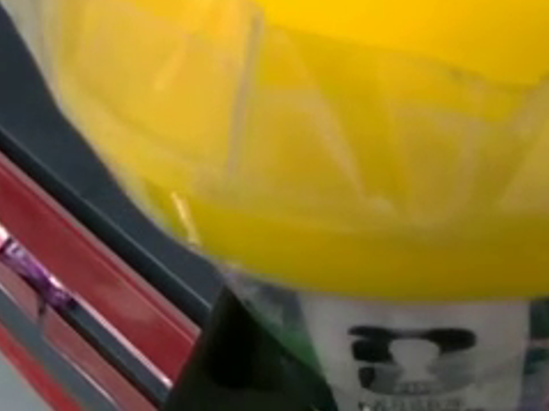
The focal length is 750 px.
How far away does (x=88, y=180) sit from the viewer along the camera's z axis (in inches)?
15.66

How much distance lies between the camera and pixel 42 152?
1.356 ft

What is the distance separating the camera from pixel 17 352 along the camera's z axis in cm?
130.8

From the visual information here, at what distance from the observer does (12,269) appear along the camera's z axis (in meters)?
0.892

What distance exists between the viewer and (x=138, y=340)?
1.211 feet

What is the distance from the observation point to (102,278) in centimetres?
37.8

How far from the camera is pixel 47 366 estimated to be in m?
1.255
